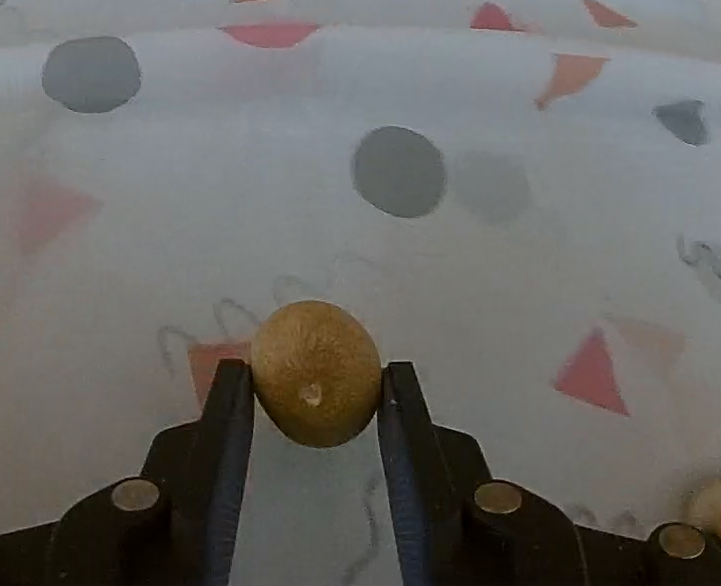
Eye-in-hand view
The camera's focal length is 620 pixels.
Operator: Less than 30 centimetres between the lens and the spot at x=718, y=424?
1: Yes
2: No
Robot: 1
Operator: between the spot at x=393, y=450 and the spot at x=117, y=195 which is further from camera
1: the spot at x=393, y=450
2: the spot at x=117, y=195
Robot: 2
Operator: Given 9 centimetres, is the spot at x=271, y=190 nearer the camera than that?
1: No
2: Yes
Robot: 1
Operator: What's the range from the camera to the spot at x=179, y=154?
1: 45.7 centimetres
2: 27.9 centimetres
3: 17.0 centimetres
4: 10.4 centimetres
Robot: 3
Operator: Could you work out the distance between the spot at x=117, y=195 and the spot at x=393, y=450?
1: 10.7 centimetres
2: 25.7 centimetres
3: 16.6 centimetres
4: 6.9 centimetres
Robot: 1
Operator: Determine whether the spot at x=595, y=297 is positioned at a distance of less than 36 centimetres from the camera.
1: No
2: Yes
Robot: 2
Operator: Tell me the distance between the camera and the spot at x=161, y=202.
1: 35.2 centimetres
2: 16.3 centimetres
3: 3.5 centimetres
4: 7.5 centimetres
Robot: 2
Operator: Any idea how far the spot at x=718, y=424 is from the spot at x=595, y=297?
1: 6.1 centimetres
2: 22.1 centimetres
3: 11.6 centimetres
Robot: 1
